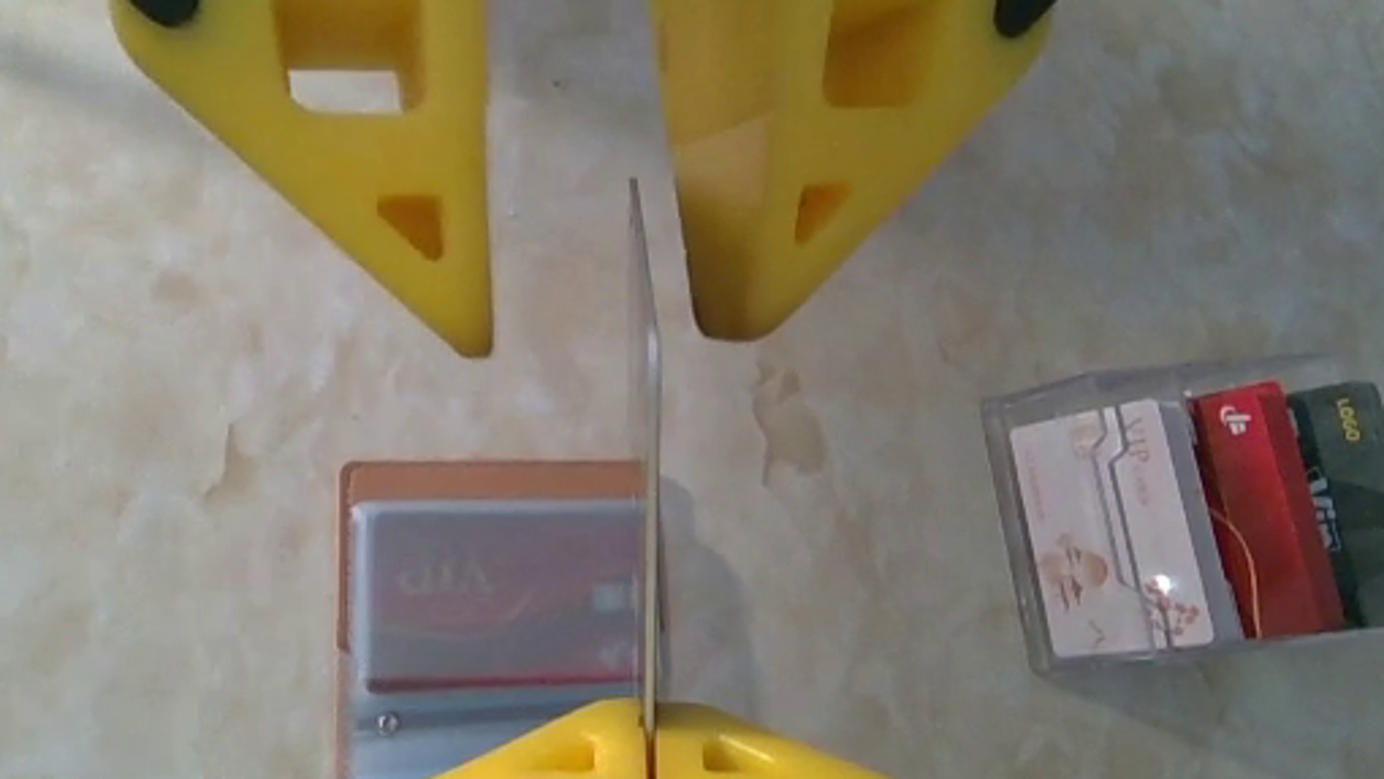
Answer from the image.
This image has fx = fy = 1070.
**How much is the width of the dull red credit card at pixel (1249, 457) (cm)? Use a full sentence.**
To fit around the dull red credit card at pixel (1249, 457), the fingers should spread 3.4 centimeters.

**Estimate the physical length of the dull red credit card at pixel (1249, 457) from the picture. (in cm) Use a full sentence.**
The maximum extent of the dull red credit card at pixel (1249, 457) is roughly 8.6 centimeters.

